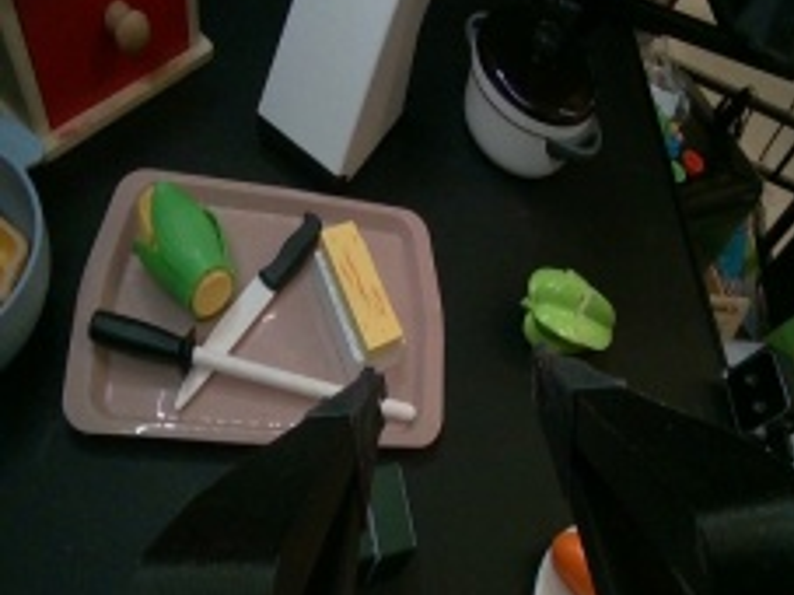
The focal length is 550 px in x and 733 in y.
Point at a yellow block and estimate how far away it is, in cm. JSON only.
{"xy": [358, 285], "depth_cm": 37.6}
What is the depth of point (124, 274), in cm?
36.3
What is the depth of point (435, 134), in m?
0.510
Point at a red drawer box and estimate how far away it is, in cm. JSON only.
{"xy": [113, 12], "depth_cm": 37.5}
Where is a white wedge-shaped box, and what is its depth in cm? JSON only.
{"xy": [344, 22], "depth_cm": 40.5}
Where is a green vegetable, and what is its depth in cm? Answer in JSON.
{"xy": [190, 246], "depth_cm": 34.2}
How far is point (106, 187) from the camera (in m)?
0.391
